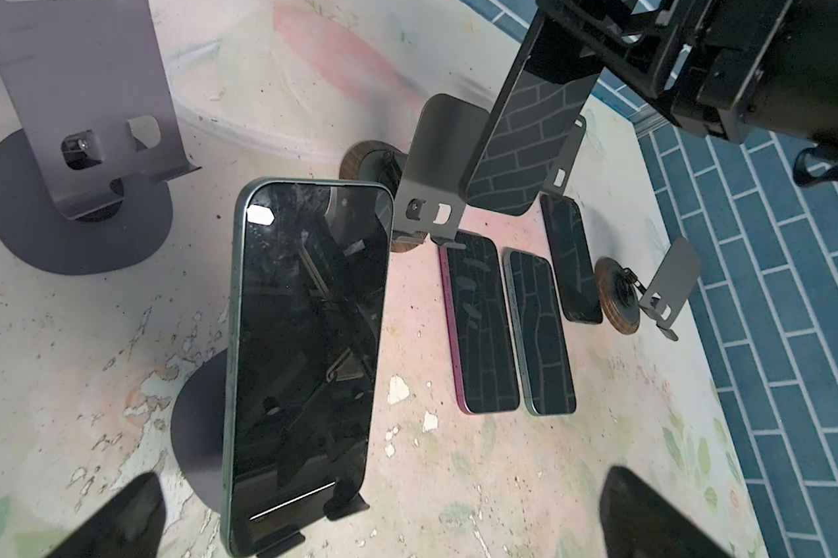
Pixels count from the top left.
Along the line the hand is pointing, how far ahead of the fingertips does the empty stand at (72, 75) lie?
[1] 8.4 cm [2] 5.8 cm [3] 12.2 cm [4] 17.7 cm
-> [3]
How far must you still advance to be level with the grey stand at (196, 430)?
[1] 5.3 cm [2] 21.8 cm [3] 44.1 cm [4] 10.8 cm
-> [4]
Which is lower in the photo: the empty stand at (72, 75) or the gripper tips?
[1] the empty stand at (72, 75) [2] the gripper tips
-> [2]
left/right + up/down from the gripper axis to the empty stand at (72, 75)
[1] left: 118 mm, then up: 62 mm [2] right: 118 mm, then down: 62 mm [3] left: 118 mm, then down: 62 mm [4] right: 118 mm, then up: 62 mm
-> [1]
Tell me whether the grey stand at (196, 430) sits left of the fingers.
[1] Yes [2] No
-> [1]
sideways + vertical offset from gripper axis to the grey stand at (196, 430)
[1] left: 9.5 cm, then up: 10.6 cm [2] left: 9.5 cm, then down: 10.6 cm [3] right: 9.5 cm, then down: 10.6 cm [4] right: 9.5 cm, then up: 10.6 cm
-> [2]
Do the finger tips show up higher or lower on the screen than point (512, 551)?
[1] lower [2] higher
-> [2]
